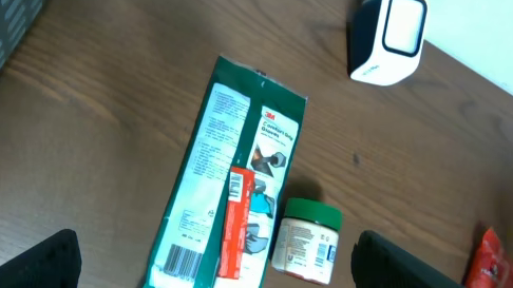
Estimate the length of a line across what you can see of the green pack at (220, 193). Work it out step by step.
Actual size ~ 12.6 cm
Opposite edges: (176, 179), (274, 210)
Size in the image = sqrt((274 - 176)**2 + (210 - 179)**2) = 103 px
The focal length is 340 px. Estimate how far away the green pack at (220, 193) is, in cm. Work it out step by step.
Distance from the camera = focal length * actual size / size in the image = 340 * 12.6 / 103 = 41.6 cm
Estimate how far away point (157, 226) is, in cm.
37.9
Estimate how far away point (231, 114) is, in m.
0.423
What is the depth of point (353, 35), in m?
0.526
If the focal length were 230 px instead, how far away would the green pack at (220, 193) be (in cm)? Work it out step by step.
Distance from the camera = focal length * actual size / size in the image = 230 * 12.6 / 103 = 28.1 cm
